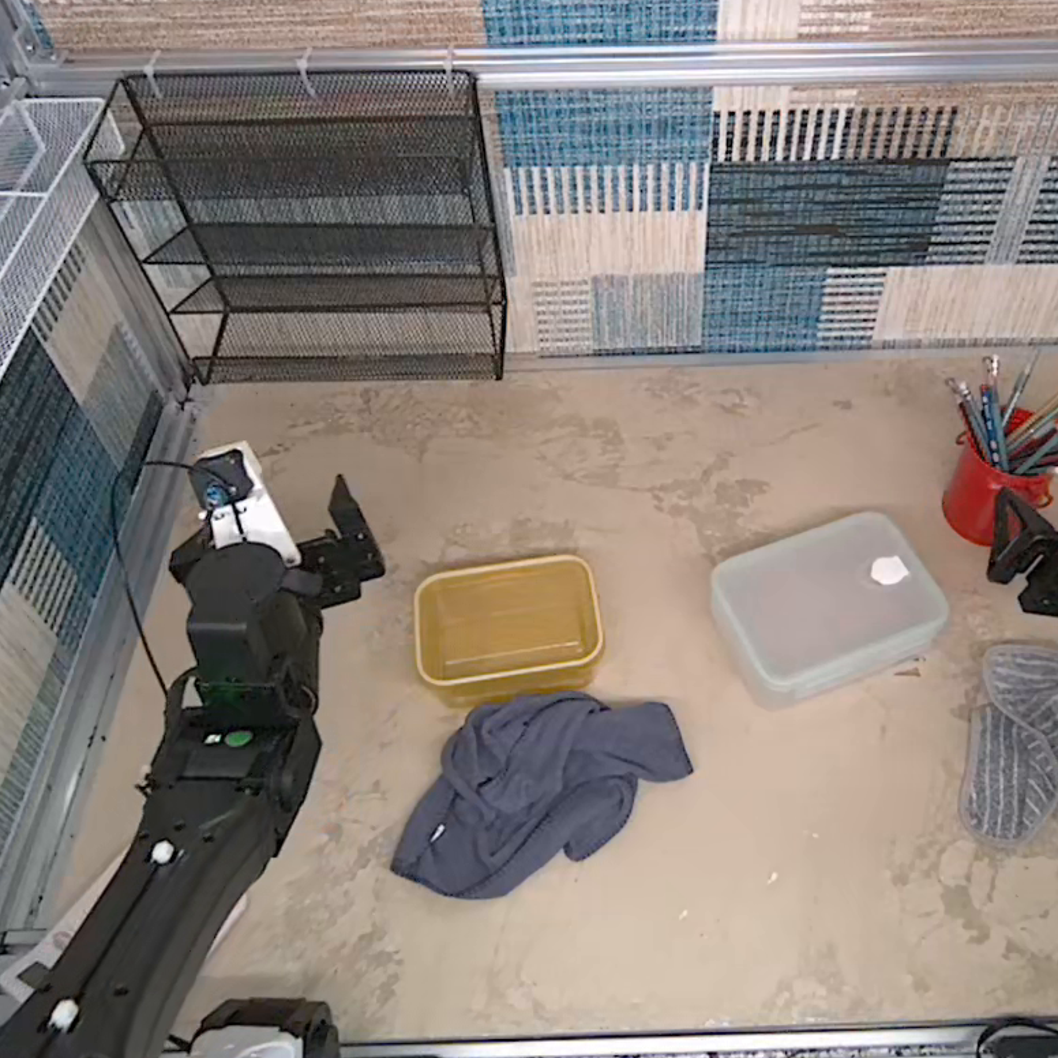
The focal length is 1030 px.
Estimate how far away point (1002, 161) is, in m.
1.079
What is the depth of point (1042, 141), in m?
1.061
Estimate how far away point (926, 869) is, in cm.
86.3
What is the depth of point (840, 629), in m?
0.930
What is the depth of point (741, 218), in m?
1.127
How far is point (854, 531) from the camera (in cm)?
99.9
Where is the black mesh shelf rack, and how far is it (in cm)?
(276, 224), 111.3 cm
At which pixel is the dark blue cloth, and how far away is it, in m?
(516, 783), 0.861 m
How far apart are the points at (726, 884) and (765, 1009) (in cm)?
9.6
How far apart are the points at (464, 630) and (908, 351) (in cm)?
64.5
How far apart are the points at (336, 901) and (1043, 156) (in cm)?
98.2
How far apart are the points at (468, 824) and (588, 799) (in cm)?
10.3
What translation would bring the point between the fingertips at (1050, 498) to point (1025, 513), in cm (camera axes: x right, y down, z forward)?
-4.6, 0.9, -6.9
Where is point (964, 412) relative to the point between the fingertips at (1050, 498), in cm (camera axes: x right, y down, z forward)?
-3.0, -7.7, 12.9
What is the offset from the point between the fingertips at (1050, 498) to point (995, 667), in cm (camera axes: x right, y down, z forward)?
-2.0, 15.4, 7.2
